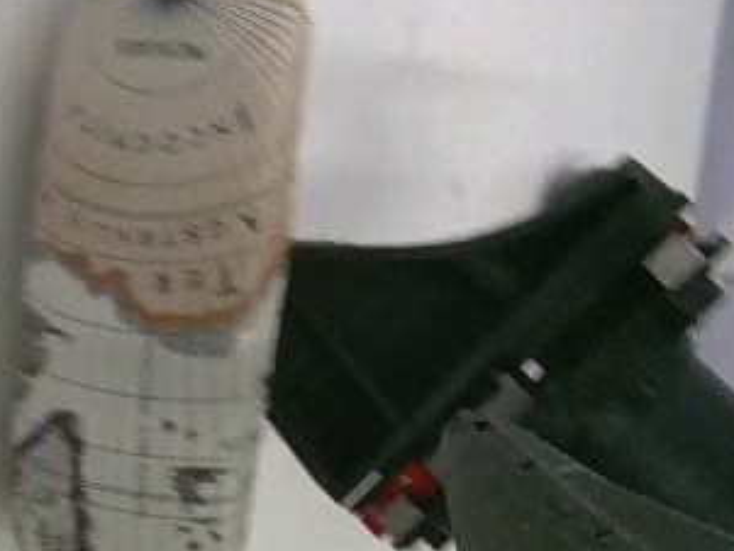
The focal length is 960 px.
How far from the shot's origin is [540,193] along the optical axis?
48.3 centimetres

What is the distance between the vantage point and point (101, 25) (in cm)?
20.8

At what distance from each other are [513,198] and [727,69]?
31.3 cm

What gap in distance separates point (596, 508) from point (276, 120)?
0.123 metres

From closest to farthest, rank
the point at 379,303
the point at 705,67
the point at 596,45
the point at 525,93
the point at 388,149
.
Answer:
1. the point at 379,303
2. the point at 388,149
3. the point at 525,93
4. the point at 596,45
5. the point at 705,67

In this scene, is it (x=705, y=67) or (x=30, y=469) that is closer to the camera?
(x=30, y=469)

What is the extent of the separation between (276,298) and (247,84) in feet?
0.153

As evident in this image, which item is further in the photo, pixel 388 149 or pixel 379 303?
pixel 388 149

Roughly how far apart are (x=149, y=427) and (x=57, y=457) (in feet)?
0.083

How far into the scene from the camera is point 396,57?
0.364 m

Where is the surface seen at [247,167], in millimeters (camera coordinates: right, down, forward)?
(-25, -23, 201)

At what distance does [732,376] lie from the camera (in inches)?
29.17

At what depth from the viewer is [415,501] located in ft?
0.714

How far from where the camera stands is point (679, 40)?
608mm

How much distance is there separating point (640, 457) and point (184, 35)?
5.12 inches

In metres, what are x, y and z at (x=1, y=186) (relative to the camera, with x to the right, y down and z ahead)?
(-0.091, -0.022, 0.229)

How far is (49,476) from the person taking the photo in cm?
21.1

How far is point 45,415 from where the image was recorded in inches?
8.29

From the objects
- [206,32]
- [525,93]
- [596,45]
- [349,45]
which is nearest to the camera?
[206,32]

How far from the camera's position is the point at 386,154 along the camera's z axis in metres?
0.368

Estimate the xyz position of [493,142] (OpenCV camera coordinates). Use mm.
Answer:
(54, -58, 437)

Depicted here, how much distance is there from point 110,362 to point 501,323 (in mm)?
87

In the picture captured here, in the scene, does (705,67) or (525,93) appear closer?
(525,93)
